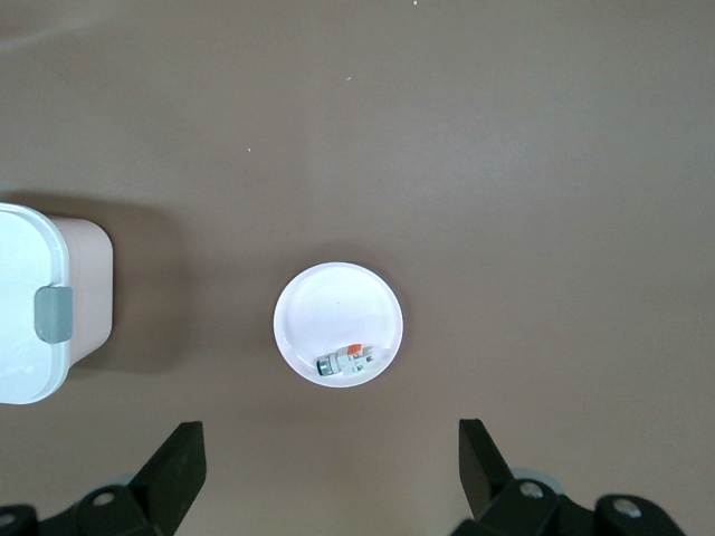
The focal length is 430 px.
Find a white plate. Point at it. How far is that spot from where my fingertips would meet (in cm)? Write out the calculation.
Where the fingertips would meet: pixel (331, 427), depth ≈ 16.4 cm
White plate: pixel (336, 306), depth ≈ 62.5 cm
Forward = object depth - fingertip depth = 62.5 - 16.4 = 46.1 cm
Right of the fingertips ≈ -2.3 cm
Down from the fingertips ≈ -0.7 cm
Straight-line distance = √(forward² + right² + down²) = √(46.1² + (-2.3)² + (-0.7)²) = 46.2 cm
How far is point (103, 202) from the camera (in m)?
0.626
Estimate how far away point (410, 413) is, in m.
0.648
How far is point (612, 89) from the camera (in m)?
0.566
